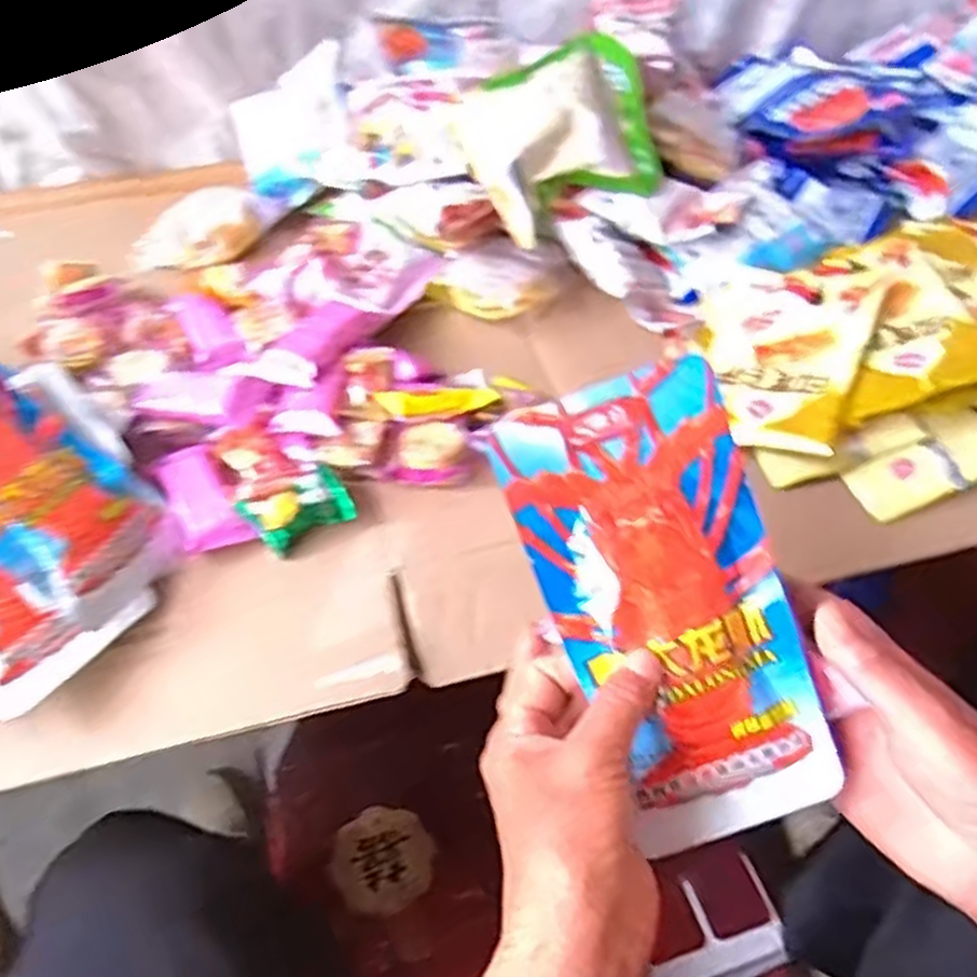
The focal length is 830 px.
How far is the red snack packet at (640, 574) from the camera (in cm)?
35.7
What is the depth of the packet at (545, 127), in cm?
61.9
